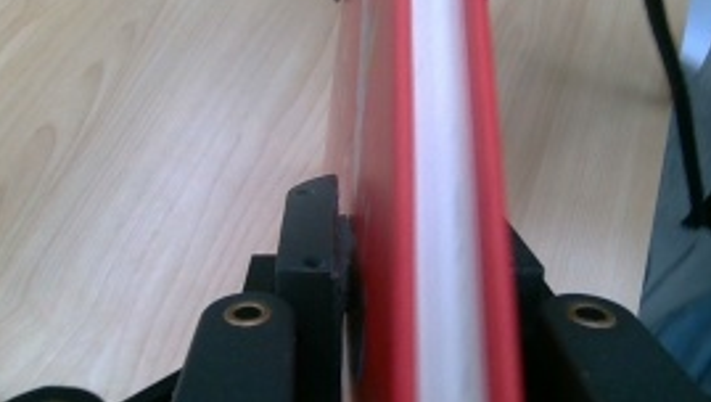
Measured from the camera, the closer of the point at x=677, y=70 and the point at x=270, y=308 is the point at x=270, y=308.
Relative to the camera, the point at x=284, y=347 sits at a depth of 2.6in.
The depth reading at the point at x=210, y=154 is 12.8in.
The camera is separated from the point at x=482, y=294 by 2.7in.
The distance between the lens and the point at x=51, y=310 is 10.6in.
